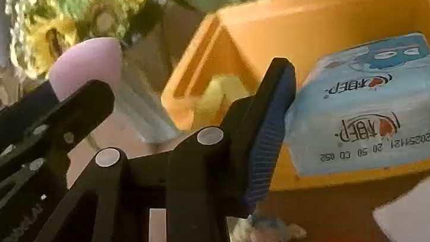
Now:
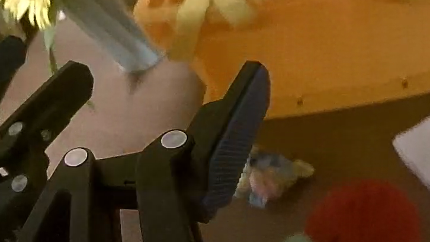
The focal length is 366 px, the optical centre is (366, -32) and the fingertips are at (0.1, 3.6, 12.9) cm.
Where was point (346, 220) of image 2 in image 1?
out of view
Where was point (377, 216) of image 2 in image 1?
out of view
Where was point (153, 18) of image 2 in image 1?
[177, 106]
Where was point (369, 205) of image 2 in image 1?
out of view
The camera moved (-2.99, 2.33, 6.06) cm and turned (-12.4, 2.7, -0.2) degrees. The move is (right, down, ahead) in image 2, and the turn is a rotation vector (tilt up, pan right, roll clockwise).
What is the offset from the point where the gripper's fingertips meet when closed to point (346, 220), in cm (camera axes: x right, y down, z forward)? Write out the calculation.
Match in image 1: out of view, so can't triangulate
Depth by eye: about 17.4 cm
Right of the camera: about -1.2 cm
Down from the camera: about 14.5 cm
From the fingertips = (right, down, depth) - fingertips = (-1.2, 14.5, 17.4) - (0.1, 3.6, 12.9) = (-1.3, 10.9, 4.5) cm
Between the fingers? no
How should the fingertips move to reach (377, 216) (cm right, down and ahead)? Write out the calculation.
Match in image 1: out of view, so can't triangulate
Depth by eye: about 17.5 cm
Right of the camera: about 0.6 cm
Down from the camera: about 14.3 cm
From the fingertips = (right, down, depth) - fingertips = (0.6, 14.3, 17.5) - (0.1, 3.6, 12.9) = (0.5, 10.7, 4.6) cm
Between the fingers? no
